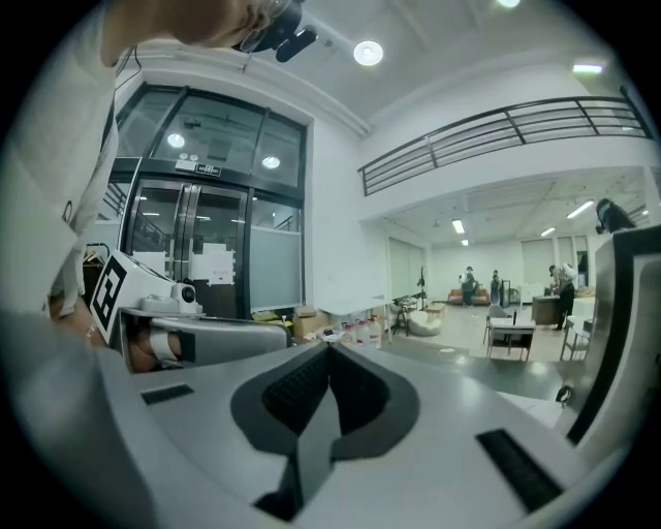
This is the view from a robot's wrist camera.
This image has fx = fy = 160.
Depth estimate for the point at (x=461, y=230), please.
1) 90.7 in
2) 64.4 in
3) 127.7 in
3
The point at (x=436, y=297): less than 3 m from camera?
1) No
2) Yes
1
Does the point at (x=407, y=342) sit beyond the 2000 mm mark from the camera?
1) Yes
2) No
1
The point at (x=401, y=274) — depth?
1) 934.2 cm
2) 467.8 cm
2
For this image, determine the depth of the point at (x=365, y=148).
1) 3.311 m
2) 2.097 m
1
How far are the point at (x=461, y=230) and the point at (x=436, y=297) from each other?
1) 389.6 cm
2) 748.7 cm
1
